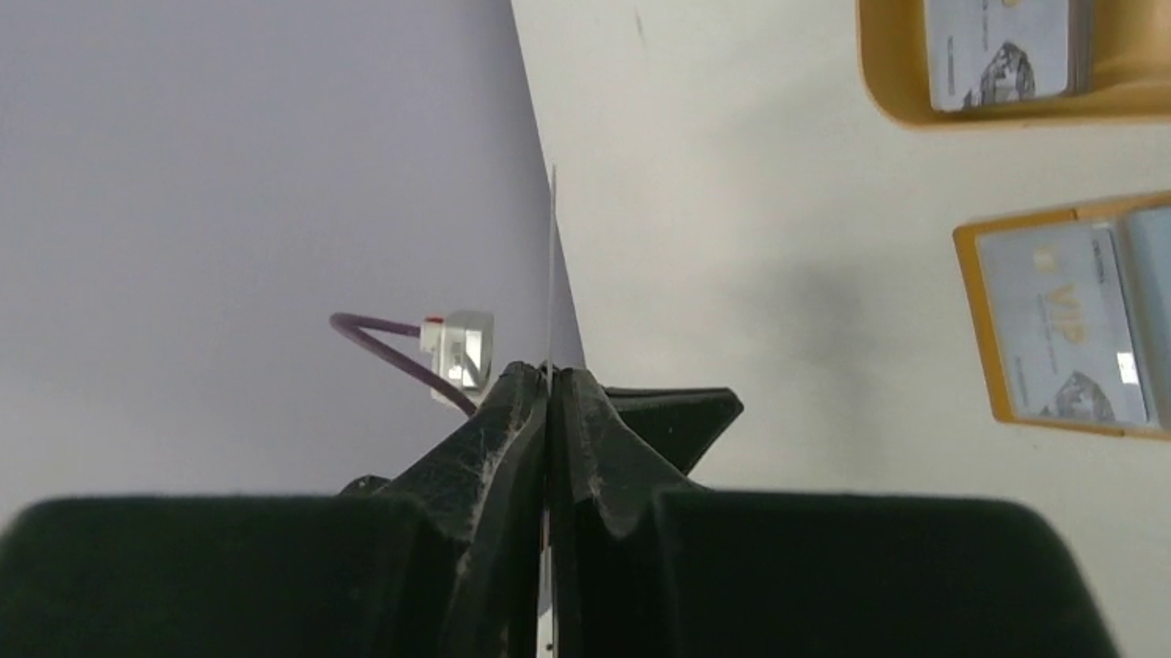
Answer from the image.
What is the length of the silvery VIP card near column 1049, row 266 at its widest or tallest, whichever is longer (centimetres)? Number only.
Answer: 8.9
